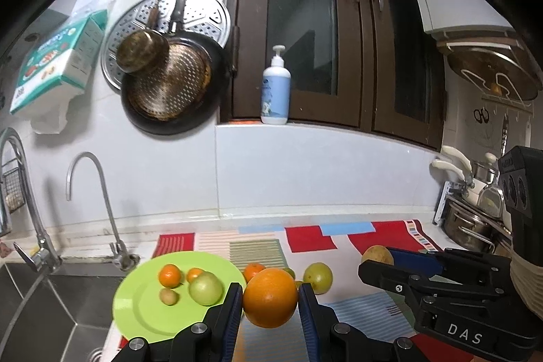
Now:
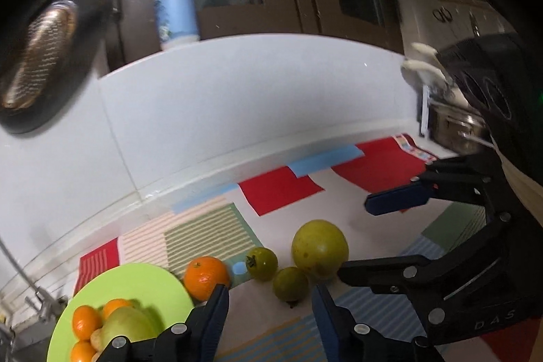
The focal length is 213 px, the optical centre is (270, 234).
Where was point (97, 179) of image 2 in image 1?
[194, 190]
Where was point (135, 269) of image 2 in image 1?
[210, 257]
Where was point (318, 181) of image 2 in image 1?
[335, 242]
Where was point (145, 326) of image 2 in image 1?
[219, 285]
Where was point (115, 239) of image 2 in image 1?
[193, 233]
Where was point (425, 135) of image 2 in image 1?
[437, 223]
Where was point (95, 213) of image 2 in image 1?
[182, 211]
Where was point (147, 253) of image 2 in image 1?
[215, 250]
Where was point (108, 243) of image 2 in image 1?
[187, 234]
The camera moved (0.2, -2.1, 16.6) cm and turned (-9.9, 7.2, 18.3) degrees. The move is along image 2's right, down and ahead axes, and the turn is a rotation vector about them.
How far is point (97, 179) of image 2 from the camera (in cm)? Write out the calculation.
In image 1: (194, 190)
Lens distortion: too large to triangulate
Depth by eye ≈ 22.7 cm
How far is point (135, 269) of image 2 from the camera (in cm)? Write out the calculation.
In image 1: (210, 257)
Lens distortion: too large to triangulate
Depth by eye ≈ 19.9 cm
